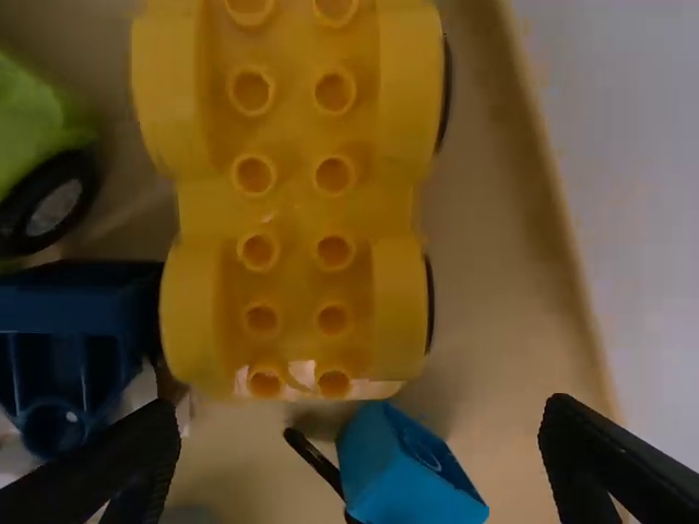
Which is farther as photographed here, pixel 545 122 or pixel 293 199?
pixel 545 122

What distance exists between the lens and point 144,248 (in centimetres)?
12.0

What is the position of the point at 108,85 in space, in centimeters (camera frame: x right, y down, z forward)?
(-6.4, -4.6, 10.7)

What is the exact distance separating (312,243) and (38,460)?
0.259 ft

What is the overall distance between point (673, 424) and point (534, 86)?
0.128 m

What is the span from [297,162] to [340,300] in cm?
2.8

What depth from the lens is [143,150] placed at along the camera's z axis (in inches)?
4.42

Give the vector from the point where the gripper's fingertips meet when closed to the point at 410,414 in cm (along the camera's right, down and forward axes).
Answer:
(1.6, 1.4, 4.4)

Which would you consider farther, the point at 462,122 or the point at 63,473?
the point at 462,122

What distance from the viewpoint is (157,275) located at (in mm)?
108

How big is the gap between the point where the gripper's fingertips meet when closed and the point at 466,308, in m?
0.052

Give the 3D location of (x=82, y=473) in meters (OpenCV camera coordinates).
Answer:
(-0.042, 0.031, 0.063)

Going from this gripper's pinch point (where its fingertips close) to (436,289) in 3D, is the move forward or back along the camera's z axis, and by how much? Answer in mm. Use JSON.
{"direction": "forward", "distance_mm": 32}

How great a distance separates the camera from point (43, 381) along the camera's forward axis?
94 millimetres

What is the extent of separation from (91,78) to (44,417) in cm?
8.3

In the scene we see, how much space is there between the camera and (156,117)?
7.4 centimetres

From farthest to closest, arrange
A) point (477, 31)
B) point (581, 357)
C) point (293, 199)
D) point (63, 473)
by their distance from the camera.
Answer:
point (581, 357), point (477, 31), point (293, 199), point (63, 473)

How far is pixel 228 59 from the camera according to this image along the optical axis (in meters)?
0.076

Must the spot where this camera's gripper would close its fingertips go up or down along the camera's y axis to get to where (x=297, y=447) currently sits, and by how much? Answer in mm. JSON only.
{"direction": "down", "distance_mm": 22}

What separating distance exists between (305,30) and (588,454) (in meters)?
0.091

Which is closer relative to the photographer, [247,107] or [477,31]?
[247,107]

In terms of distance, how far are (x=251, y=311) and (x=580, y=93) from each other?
0.105 metres

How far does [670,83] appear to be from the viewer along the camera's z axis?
0.117 meters

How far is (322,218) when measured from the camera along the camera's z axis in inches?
3.30

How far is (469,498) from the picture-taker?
11.1 centimetres

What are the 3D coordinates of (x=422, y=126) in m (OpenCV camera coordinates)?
(0.011, -0.025, 0.076)

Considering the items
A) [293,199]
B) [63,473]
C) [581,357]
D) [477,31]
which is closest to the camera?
[63,473]
